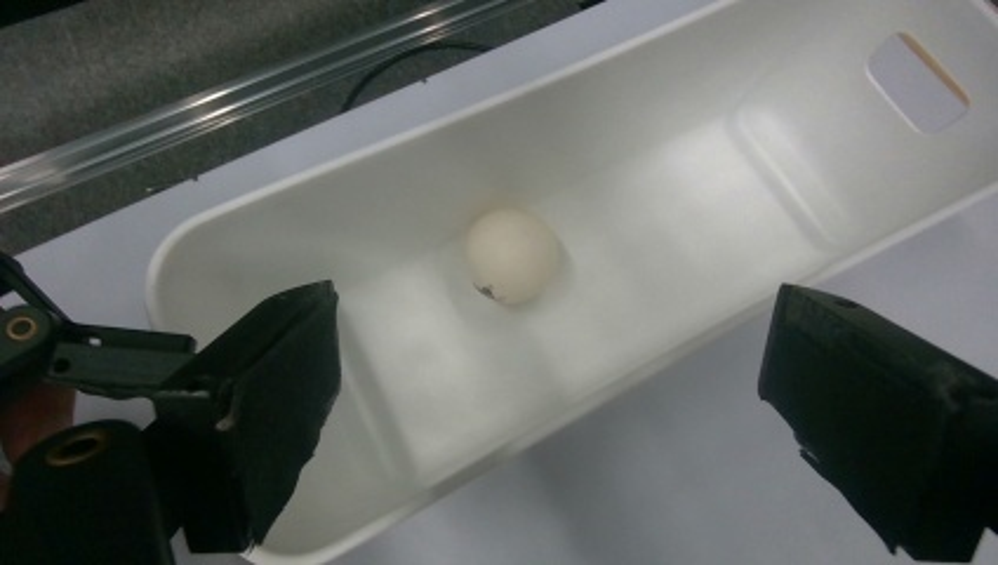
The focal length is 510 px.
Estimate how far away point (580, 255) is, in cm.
24.3
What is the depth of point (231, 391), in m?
0.061
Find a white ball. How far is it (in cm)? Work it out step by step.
Position in the image: (511, 243)
Endpoints: (467, 255), (559, 255)
Size in the image = 559 - 467 = 92 px
Physical size ≈ 4.3 cm
Depth = focal length * physical size / size in the image = 510 * 4.3 / 92 = 23.8 cm
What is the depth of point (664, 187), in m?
0.253
